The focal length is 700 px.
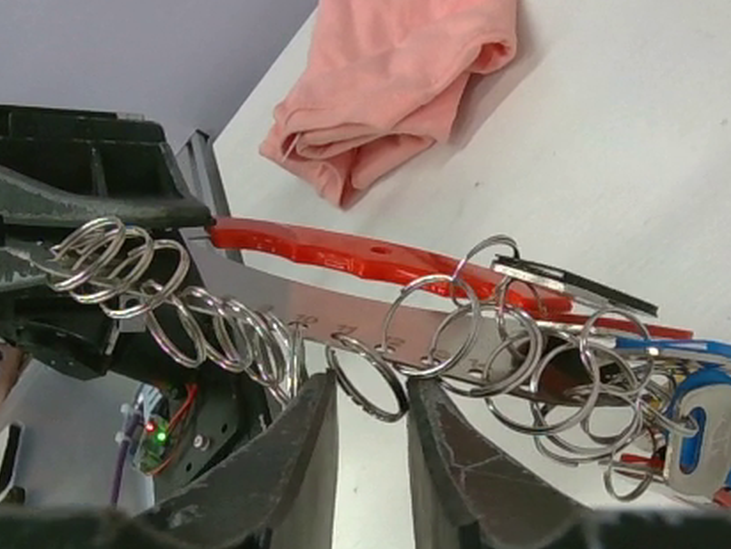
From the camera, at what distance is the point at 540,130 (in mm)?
352

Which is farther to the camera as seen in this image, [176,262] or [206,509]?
[176,262]

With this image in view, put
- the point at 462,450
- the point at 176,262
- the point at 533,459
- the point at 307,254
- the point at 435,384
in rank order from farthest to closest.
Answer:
the point at 533,459 > the point at 307,254 > the point at 176,262 > the point at 435,384 > the point at 462,450

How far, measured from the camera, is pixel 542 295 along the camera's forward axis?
0.154 m

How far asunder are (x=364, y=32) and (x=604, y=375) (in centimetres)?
35.9

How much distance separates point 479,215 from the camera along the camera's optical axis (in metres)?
0.357

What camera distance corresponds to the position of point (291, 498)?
8.1 cm

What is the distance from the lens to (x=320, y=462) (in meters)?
0.093

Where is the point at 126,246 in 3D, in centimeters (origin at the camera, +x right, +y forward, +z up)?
(-5.9, 17.3, 0.7)

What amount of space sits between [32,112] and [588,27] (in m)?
0.267

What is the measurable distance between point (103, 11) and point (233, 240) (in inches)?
20.87

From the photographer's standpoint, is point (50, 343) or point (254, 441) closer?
point (254, 441)

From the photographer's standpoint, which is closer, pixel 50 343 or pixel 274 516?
pixel 274 516

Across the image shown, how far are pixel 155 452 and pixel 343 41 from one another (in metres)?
0.302

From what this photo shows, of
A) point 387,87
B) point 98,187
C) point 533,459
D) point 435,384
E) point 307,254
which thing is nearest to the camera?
point 435,384

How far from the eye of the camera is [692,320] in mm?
249

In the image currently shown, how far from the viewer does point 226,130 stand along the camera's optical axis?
669mm

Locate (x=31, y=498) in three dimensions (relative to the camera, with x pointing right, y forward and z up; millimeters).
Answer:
(-313, 643, -210)

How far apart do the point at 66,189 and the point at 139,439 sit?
0.332m

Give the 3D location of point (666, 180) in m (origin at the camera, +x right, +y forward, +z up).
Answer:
(0.124, 0.283, 0.039)

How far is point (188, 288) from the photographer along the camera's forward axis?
16.6 centimetres

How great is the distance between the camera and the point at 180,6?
0.649m

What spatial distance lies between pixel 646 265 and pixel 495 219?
9.2 cm
